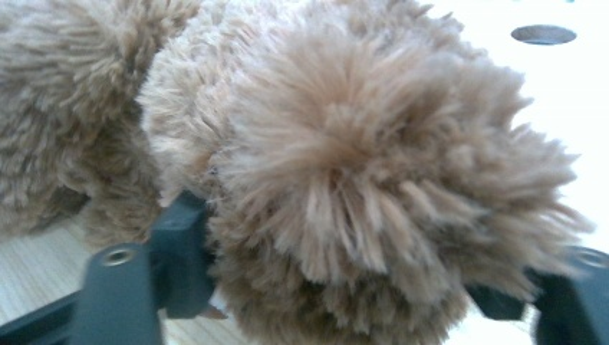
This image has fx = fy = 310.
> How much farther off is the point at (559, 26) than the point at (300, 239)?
0.228m, approximately.
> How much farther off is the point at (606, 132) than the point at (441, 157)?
0.121m, approximately.
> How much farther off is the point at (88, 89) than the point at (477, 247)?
0.064m, approximately.
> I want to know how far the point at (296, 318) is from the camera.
Its depth is about 0.073m.
